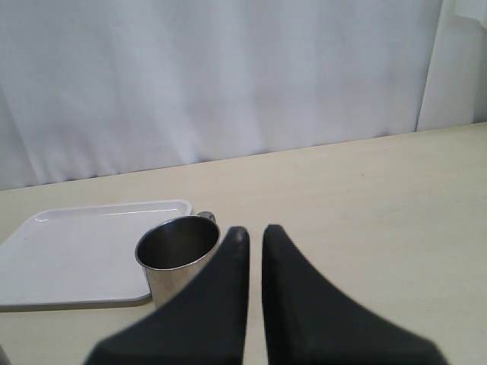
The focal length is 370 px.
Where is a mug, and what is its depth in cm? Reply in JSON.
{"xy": [175, 250], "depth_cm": 40.9}
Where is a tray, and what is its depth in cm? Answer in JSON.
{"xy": [68, 258], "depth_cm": 50.2}
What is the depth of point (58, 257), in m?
0.51
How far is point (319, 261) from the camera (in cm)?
43.1
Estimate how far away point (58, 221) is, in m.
0.60
